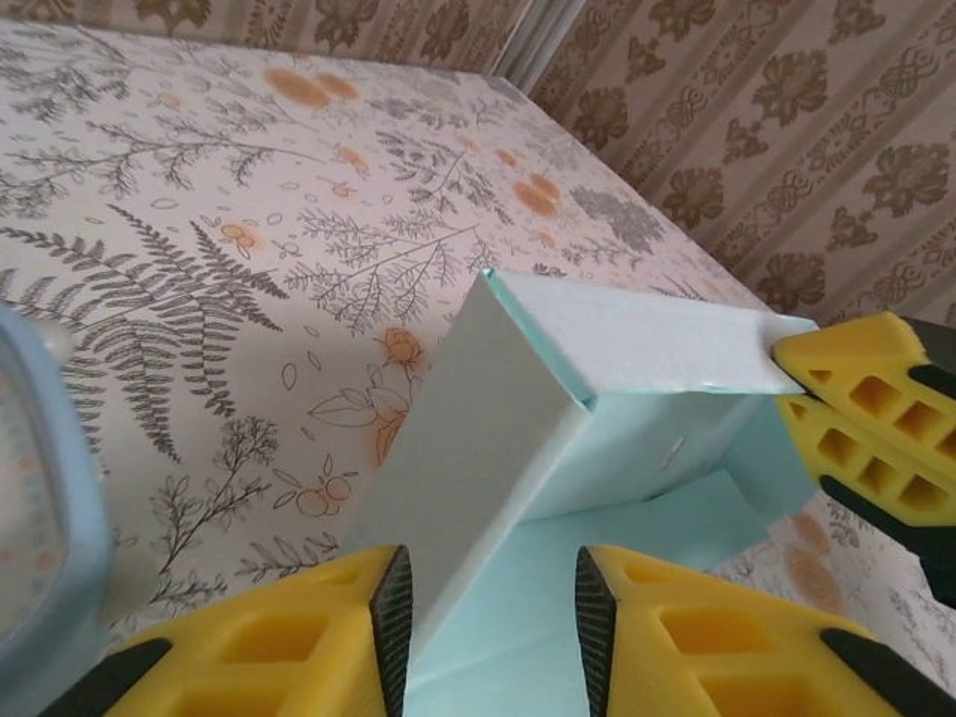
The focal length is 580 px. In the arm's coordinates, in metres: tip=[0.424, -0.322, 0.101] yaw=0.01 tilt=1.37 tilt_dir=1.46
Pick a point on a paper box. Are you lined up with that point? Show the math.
Paper box: at (586, 414)
Where the gripper would land, going straight down: below the image
Offset right in the image ≈ 0.005 m
Offset up in the image ≈ 0.018 m
Image right, in the arm's axes = (cos(yaw), sin(yaw)) = (cos(0.01), sin(0.01)) = (1.000, 0.010)
Image up, in the arm's axes = (-sin(yaw), cos(yaw)) = (-0.010, 1.000)
Move = offset right * image right + offset up * image up = 0.005 * (1.000, 0.010) + 0.018 * (-0.010, 1.000) = (0.005, 0.018) m
New position = tip + move = (0.424, -0.322) + (0.005, 0.018) = (0.429, -0.304) m
Length of the move = sqrt(0.005^2 + 0.018^2) = 0.019 m
Lined up (within 0.02 m)? 0.019 < 0.02, so yes
